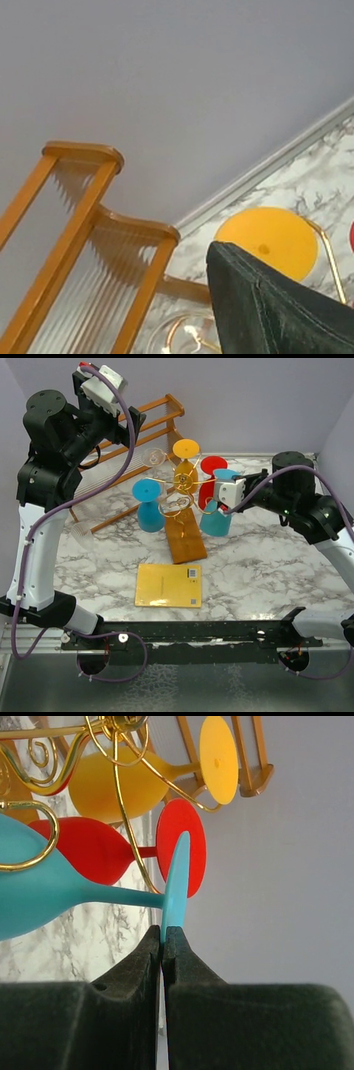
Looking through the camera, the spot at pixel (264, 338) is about 10cm away.
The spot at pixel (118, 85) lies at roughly 65cm from the camera.
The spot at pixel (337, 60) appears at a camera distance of 92cm.
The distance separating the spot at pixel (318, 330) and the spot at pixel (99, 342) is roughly 69cm.
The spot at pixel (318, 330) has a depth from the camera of 8cm.
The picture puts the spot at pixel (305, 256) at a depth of 37cm.
